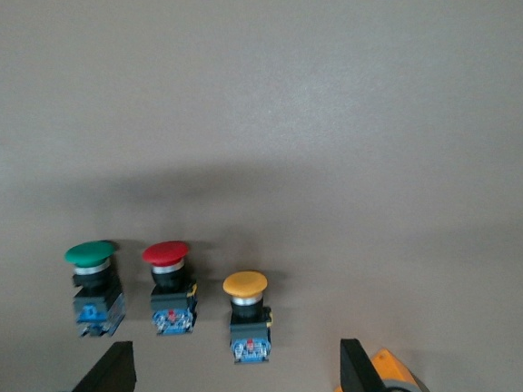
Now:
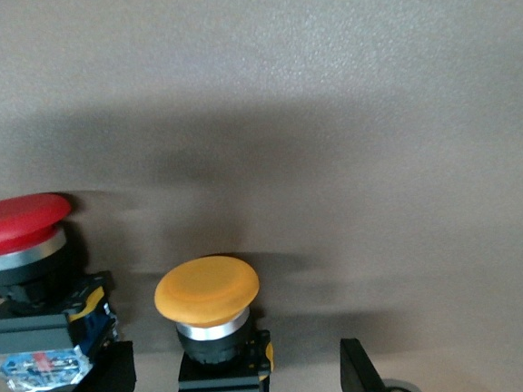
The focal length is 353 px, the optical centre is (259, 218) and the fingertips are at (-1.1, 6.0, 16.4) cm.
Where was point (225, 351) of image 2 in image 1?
[252, 311]
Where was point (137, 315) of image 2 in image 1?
[207, 299]
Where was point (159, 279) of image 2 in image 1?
[221, 280]
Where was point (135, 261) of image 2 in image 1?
[209, 274]
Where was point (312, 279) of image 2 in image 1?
[291, 283]
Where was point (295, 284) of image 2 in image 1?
[283, 285]
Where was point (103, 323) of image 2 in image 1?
[194, 301]
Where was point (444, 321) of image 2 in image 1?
[353, 304]
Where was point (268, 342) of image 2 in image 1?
[270, 311]
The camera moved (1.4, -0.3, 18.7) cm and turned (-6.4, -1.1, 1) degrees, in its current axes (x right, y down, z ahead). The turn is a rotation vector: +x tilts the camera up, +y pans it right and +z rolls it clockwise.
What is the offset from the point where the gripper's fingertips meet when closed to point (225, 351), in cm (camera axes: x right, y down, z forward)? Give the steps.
In image 1: (252, 311)
Lens distortion: small
With the camera's turn undone = (252, 311) rotated by (6.4, 1.1, -1) degrees = (260, 270)
Shift in y = 270 - 351 = -81 px
Pixels from centre = 270 - 218 = 52 px
Depth = (focal length · move down - pixels from centre · move ahead) / shift = (353 · (-0.3) - 52 · 18.7) / (-81) = (-105.9 - 972.4) / (-81) = -1078.3 / (-81) = 13.3 cm
Right of the camera = (x - centre x) · depth / focal length = (225 - 259) · 13.3 / 353 = -1.3 cm
Down from the camera = (y - centre y) · depth / focal length = (351 - 218) · 13.3 / 353 = 5.0 cm
From the fingertips = (right, down, depth) - fingertips = (-1.3, 5.0, 13.3) - (-1.1, 6.0, 16.4) = (-0.2, -1.0, -3.1) cm
If I closed now, would that point be between the fingertips? maybe
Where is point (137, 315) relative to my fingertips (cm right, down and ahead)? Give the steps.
In image 1: (207, 299)
Lens distortion: small
With the camera's turn undone = (207, 299) rotated by (6.4, 1.1, -1) degrees = (216, 259)
Shift in x = 216 - 137 = 79 px
Pixels from centre = 216 - 259 = -43 px
Depth = (focal length · move right - pixels from centre · move ahead) / shift = (353 · 1.4 - (-43) · 18.7) / 79 = (494.2 - (-804.1)) / 79 = 1298.3 / 79 = 16.4 cm
Right of the camera = (x - centre x) · depth / focal length = (137 - 259) · 16.4 / 353 = -5.7 cm
Down from the camera = (y - centre y) · depth / focal length = (315 - 218) · 16.4 / 353 = 4.5 cm
From the fingertips = (right, down, depth) - fingertips = (-5.7, 4.5, 16.4) - (-1.1, 6.0, 16.4) = (-4.6, -1.5, 0.0) cm
If I closed now, would that point be between the fingertips? maybe
